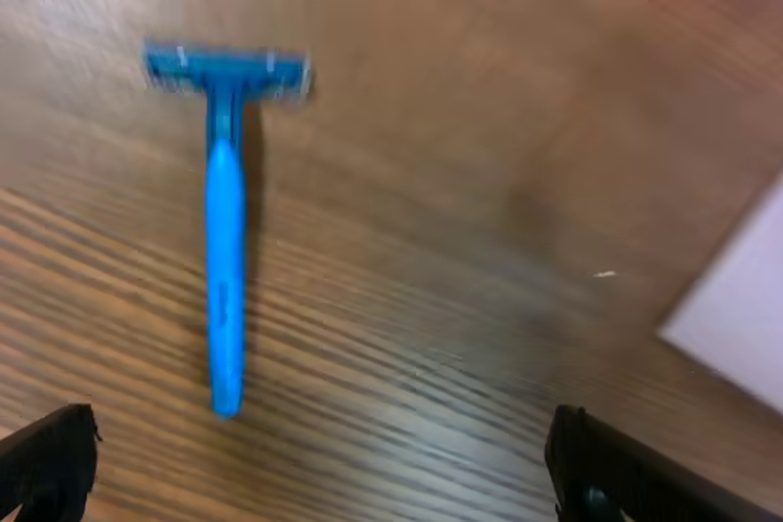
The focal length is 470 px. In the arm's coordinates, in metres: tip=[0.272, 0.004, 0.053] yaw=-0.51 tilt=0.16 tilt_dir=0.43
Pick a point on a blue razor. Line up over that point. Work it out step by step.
Blue razor: at (226, 231)
Where the gripper would land: (303, 301)
Offset right in the image ≈ -0.022 m
Offset up in the image ≈ 0.029 m
Image right, in the arm's axes = (cos(yaw), sin(yaw)) = (cos(-0.51), sin(-0.51)) = (0.873, -0.488)
Image up, in the arm's axes = (-sin(yaw), cos(yaw)) = (0.488, 0.873)
Move = offset right · image right + offset up · image up = -0.022 · (0.873, -0.488) + 0.029 · (0.488, 0.873) = (-0.005, 0.036) m
New position = tip + move = (0.272, 0.004) + (-0.005, 0.036) = (0.267, 0.040) m
Distance to move = √((-0.005)² + 0.036²) = 0.036 m
Lined up to begin with (within 0.02 m)? 0.036 ≥ 0.02, so no
